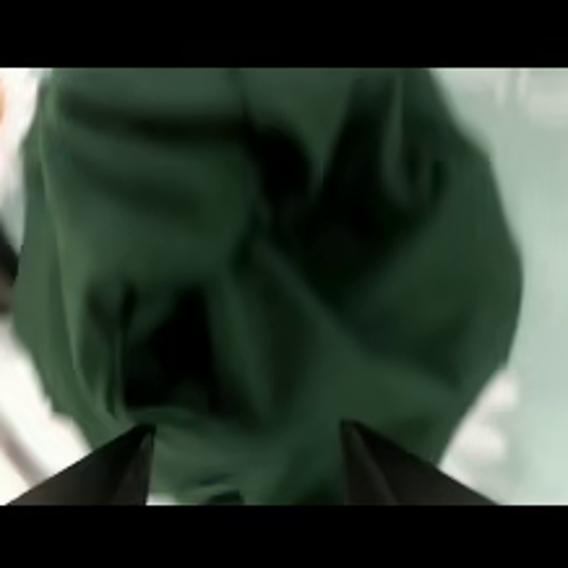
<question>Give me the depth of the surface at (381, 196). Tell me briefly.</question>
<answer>Roughly 0.230 m.</answer>
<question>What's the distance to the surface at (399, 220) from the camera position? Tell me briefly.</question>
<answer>0.227 m.</answer>
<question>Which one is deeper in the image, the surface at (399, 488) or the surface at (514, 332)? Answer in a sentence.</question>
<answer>I think the surface at (514, 332).</answer>
